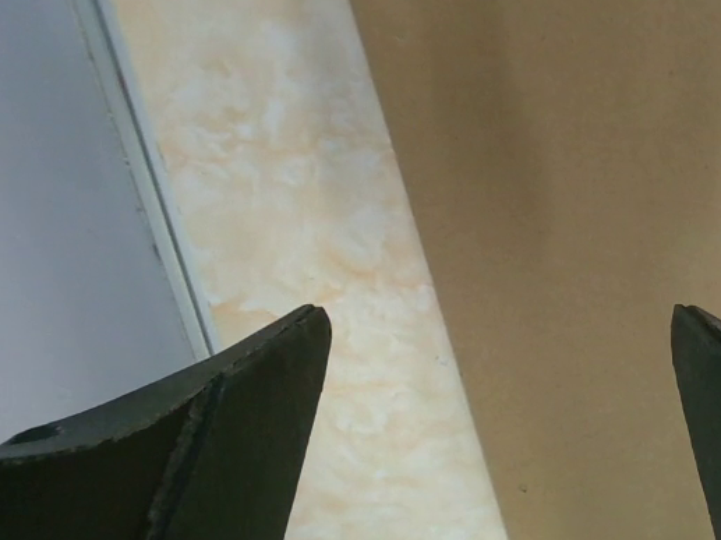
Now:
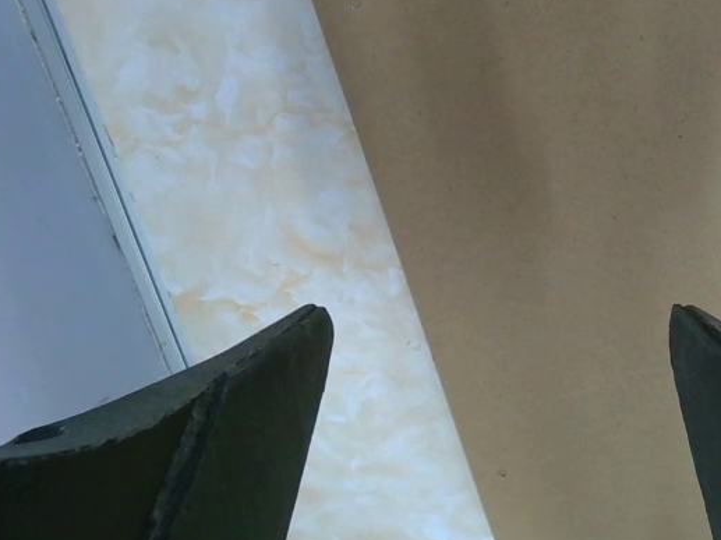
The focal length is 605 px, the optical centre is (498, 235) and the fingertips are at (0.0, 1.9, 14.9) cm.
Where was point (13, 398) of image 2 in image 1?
[57, 397]
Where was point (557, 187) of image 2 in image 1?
[585, 212]
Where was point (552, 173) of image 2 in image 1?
[581, 198]
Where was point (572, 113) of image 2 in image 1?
[601, 141]
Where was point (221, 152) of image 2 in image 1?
[264, 170]
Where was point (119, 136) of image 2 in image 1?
[169, 152]
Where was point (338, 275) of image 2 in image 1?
[371, 291]
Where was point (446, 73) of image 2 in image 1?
[482, 101]
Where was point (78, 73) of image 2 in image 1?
[134, 92]
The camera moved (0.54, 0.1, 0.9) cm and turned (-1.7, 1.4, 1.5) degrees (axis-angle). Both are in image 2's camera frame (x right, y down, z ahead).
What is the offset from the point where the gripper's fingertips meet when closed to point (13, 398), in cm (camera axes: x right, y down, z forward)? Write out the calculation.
Same point in image 1: (57, 397)
Lens distortion: small
With the camera's turn undone = (57, 397) rotated by (1.7, -1.4, -1.5) degrees = (42, 392)
Disparity in x = 42 - 13 = 29 px
Pixels from centre = 42 - 498 = -456 px
Depth = (focal length * move right - pixels from centre * move ahead) / disparity = (605 * 0.54 - (-456) * 0.9) / 29 = (326.7 - (-410.4)) / 29 = 737.1 / 29 = 25.4 cm
Right of the camera ≈ -20.7 cm
Down from the camera ≈ 6.9 cm
Offset = (right, down, depth) - fingertips = (-20.7, 6.9, 25.4) - (0.0, 1.9, 14.9) = (-20.7, 5.0, 10.5) cm
Would the fingertips close on that exact spot? no
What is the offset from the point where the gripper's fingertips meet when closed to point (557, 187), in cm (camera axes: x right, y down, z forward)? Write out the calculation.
Same point in image 1: (585, 212)
Lens distortion: small
With the camera's turn undone = (585, 212) rotated by (1.7, -1.4, -1.5) degrees = (569, 192)
Disparity in x = 569 - 557 = 12 px
Pixels from centre = 569 - 498 = 71 px
Depth = (focal length * move right - pixels from centre * move ahead) / disparity = (605 * 0.54 - 71 * 0.9) / 12 = (326.7 - 63.9) / 12 = 262.8 / 12 = 21.9 cm
Right of the camera = (x - centre x) * depth / focal length = (557 - 498) * 21.9 / 605 = 2.1 cm
Down from the camera = (y - centre y) * depth / focal length = (187 - 235) * 21.9 / 605 = -1.7 cm
Offset = (right, down, depth) - fingertips = (2.1, -1.7, 21.9) - (0.0, 1.9, 14.9) = (2.1, -3.6, 7.0) cm
Would the fingertips close on that exact spot? no
